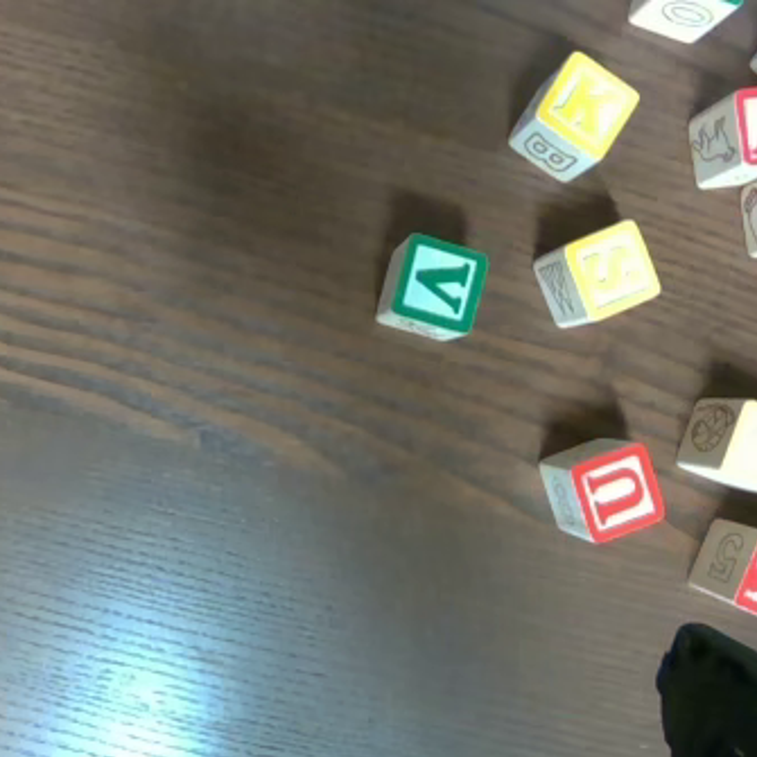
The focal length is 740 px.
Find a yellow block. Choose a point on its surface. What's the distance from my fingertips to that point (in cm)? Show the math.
Where the fingertips would meet: at (294, 668), depth ≈ 9.5 cm
Yellow block: at (590, 102), depth ≈ 26.6 cm
Ahead = object depth - fingertip depth = 26.6 - 9.5 = 17.1 cm
Right of the fingertips ≈ 10.7 cm
Down from the fingertips ≈ -14.5 cm
Distance = √(ahead² + right² + down²) = √(17.1² + 10.7² + (-14.5)²) = 24.8 cm
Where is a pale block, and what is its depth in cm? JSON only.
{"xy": [744, 441], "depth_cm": 27.3}
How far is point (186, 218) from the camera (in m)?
0.286
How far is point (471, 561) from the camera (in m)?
0.297
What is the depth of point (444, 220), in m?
0.294
